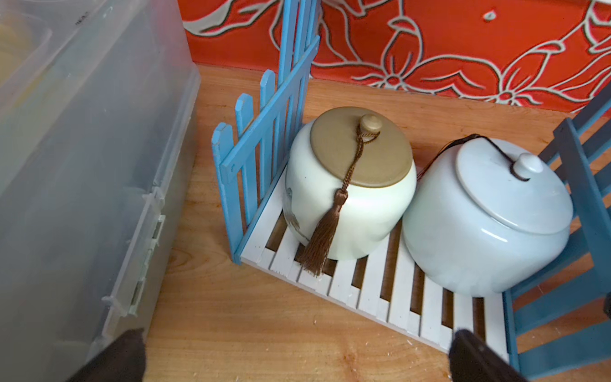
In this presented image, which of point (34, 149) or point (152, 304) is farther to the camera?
point (152, 304)

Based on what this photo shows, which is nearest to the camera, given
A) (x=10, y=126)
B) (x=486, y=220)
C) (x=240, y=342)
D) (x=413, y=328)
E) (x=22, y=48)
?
(x=10, y=126)

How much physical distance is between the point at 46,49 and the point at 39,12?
0.123 ft

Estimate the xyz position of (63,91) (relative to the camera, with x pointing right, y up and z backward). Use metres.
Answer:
(-0.127, 0.049, -0.152)

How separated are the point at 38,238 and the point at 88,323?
59 millimetres

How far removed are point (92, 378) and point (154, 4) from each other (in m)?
0.24

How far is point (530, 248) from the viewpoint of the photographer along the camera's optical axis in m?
0.26

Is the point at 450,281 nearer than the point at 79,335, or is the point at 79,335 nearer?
the point at 79,335

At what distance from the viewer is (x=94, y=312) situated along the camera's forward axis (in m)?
0.18

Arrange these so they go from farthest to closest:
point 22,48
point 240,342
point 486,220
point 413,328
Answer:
point 413,328, point 240,342, point 486,220, point 22,48

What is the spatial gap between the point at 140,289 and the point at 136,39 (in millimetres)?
161

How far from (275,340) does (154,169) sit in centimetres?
18.1

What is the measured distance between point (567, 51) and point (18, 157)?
2.466 feet

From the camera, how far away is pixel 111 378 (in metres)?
0.08

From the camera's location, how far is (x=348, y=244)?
0.30 meters

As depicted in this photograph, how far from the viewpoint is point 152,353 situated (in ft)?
0.89

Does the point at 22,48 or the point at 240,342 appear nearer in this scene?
the point at 22,48

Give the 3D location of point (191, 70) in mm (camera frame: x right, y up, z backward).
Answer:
(-120, 119, -309)

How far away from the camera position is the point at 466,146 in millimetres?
288

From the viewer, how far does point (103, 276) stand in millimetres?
186

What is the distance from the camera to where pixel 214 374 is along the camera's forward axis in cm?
27.1

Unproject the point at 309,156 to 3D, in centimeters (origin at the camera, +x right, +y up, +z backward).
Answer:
(0.3, 3.0, -27.3)

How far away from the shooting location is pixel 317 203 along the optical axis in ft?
0.89
